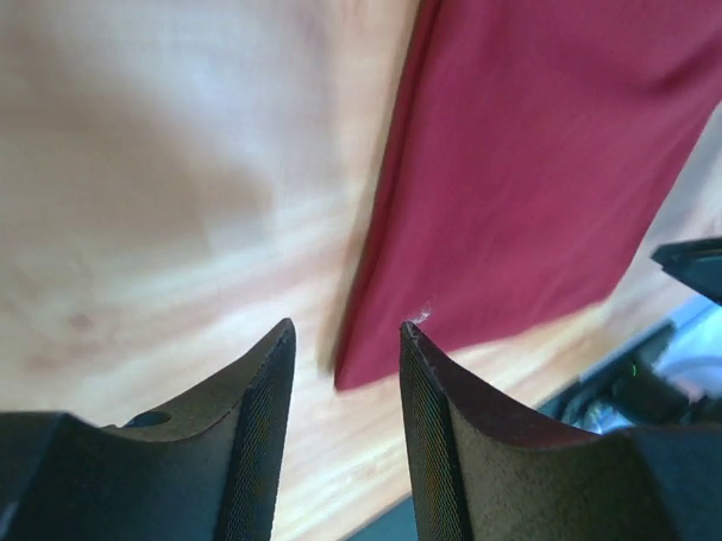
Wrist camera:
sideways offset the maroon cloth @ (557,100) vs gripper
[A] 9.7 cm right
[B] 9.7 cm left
[A] 9.7 cm right
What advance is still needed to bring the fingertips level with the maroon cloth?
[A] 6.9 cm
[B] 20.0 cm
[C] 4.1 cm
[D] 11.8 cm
[D] 11.8 cm
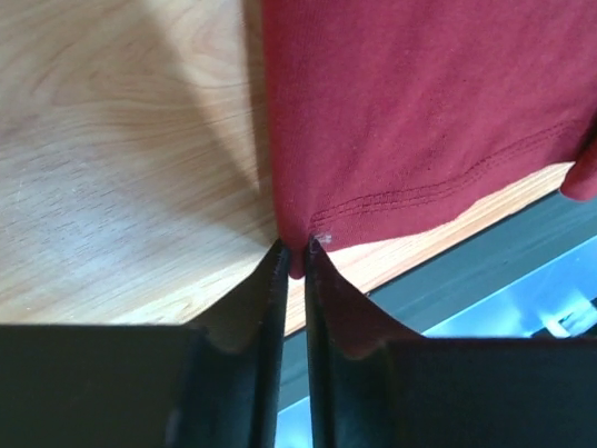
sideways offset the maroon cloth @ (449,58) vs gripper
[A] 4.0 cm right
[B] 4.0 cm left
[A] 4.0 cm right
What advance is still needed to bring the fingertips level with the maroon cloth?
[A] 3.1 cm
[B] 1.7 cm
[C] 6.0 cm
[B] 1.7 cm
